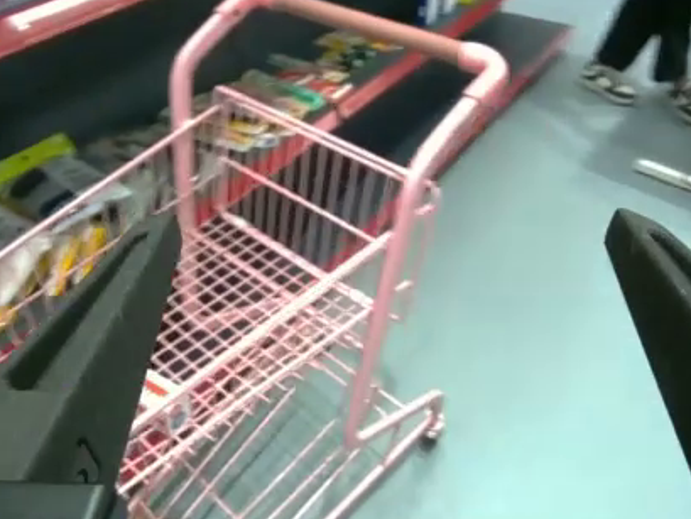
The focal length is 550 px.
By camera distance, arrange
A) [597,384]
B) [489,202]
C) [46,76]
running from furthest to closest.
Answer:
[489,202]
[597,384]
[46,76]

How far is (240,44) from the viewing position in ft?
4.43

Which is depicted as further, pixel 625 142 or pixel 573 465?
pixel 625 142

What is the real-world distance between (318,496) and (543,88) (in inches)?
71.17

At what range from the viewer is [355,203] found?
5.275 ft

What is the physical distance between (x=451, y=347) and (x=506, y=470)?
1.050 feet

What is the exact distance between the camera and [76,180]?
0.95 metres

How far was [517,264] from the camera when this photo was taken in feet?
5.14

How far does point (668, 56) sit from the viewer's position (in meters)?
1.98

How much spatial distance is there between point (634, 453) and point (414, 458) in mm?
478

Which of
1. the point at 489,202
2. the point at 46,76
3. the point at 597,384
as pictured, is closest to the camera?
the point at 46,76

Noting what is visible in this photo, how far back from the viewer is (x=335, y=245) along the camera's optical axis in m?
1.50

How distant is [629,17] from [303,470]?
1.95 m

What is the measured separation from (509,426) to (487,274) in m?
0.45

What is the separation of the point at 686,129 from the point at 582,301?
1.02 m

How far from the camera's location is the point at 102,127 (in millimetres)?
1139

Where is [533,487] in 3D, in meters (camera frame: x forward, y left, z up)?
(1.148, -0.390, -0.475)

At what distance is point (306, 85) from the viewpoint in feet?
4.45

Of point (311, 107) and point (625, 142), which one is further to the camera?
point (625, 142)

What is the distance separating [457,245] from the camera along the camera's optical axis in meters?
1.62

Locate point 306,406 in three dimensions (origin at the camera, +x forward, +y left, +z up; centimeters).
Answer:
(130.5, 9.1, -34.7)

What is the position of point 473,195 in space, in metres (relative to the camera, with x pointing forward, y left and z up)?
(1.777, -0.414, 0.206)

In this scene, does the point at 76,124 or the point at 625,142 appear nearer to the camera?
the point at 76,124
